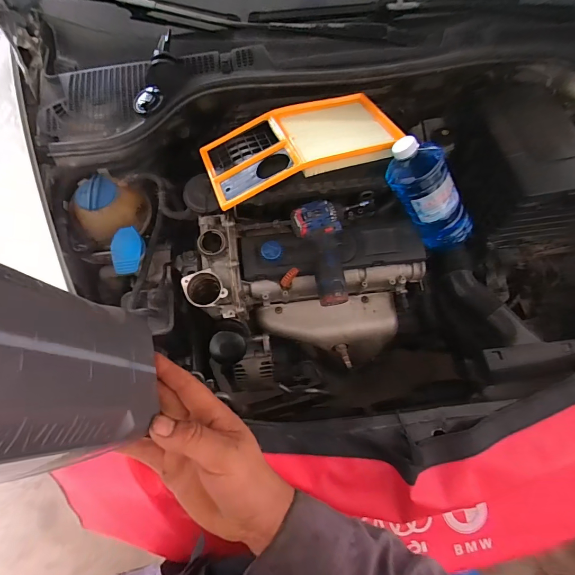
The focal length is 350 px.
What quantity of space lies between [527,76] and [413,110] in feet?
0.785

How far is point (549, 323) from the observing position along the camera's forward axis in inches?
36.11

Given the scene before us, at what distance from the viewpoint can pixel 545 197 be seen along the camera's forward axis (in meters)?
0.697

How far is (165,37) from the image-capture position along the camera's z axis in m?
0.698

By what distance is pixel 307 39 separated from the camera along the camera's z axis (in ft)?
2.429

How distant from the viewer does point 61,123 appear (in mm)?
717

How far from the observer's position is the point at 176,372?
30.1 centimetres

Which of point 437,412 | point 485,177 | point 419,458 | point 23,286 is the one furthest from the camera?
point 485,177

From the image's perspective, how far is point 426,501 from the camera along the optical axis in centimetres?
53.5

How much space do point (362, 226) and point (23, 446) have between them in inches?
26.01

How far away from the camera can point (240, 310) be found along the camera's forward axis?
692 millimetres

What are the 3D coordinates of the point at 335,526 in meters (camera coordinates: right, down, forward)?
(0.041, 0.200, 0.293)

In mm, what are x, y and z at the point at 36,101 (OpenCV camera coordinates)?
(-546, -403, 758)

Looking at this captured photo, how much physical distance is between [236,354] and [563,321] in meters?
0.820

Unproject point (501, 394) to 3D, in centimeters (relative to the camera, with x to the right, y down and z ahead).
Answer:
(39.3, 19.6, 63.9)

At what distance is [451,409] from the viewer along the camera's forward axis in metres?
0.572

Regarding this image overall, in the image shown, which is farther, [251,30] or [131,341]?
[251,30]

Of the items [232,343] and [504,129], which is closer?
[232,343]

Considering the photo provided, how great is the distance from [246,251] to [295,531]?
0.519m

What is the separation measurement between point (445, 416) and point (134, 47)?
3.283 feet

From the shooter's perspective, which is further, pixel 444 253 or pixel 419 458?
pixel 444 253

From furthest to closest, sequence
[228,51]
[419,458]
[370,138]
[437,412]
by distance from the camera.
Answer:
[228,51]
[370,138]
[437,412]
[419,458]

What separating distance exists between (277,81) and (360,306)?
20.23 inches
